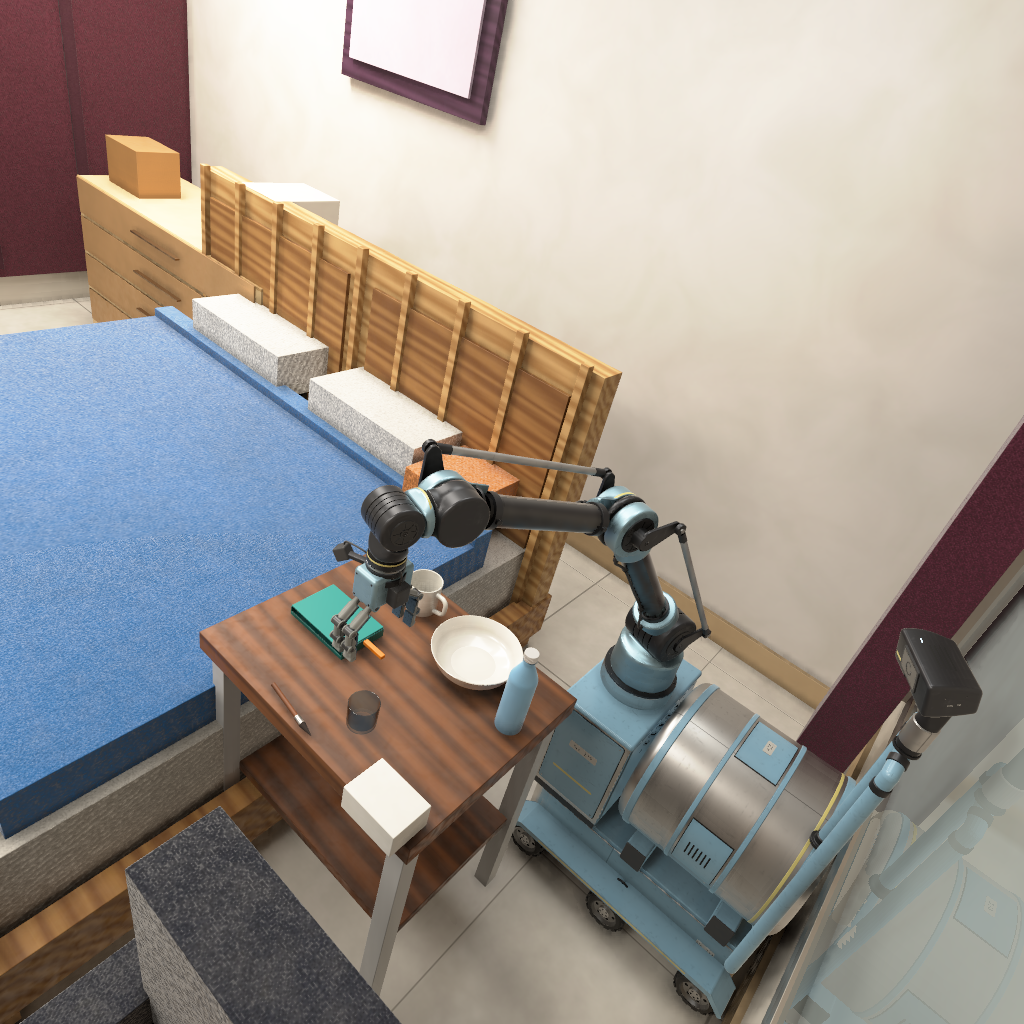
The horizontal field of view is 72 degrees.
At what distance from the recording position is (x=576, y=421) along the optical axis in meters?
2.175

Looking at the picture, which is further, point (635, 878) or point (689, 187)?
point (689, 187)

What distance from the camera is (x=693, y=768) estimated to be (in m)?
1.703

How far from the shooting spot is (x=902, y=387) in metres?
2.324

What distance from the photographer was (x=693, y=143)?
8.173 ft

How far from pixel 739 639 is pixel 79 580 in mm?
2417

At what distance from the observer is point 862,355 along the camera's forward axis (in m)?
2.368

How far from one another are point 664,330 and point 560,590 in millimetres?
1184

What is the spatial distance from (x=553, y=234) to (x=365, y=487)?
140.1 cm

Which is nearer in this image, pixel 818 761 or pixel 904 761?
pixel 904 761

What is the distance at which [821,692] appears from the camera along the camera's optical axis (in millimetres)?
2840

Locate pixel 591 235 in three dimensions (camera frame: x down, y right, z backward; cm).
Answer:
(-111.5, 32.1, -285.4)

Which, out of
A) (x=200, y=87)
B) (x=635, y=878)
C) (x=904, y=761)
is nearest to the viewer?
(x=904, y=761)

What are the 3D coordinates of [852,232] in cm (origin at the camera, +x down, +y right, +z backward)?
(-89.7, 109.3, -227.1)

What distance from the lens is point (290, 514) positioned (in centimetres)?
216.1

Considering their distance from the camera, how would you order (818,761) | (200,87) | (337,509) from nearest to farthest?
1. (818,761)
2. (337,509)
3. (200,87)

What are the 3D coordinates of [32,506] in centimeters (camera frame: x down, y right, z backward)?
(-1.5, -131.4, -194.0)

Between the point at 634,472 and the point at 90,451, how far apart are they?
2047mm

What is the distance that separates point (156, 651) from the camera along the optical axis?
1644 millimetres

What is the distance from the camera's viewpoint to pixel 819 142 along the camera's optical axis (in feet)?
7.378

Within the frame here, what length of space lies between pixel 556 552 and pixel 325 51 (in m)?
2.766

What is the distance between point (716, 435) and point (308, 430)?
5.123ft

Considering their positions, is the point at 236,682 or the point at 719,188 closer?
the point at 236,682
